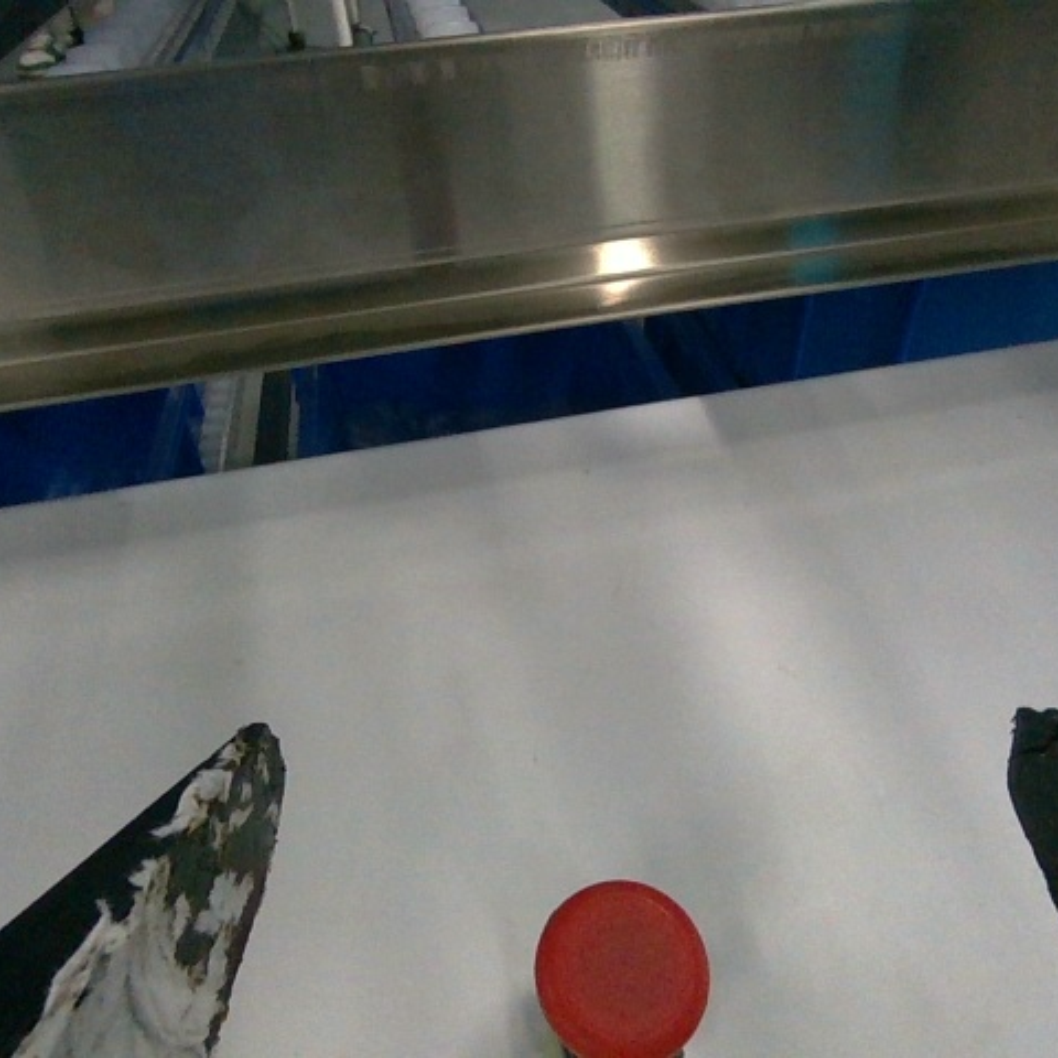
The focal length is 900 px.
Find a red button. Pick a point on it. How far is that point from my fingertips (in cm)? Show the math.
Where the fingertips would meet: pixel (658, 751), depth: about 10.0 cm
Red button: pixel (624, 964), depth: about 18.8 cm
Forward = object depth - fingertip depth = 18.8 - 10.0 = 8.8 cm
Right of the fingertips: about 0.1 cm
Down from the fingertips: about 6.5 cm
Straight-line distance = sqrt(forward^2 + right^2 + down^2) = sqrt(8.8^2 + 0.1^2 + 6.5^2) = 10.9 cm
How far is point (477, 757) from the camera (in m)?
0.303
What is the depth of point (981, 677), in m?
0.325
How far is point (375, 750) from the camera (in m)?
0.304
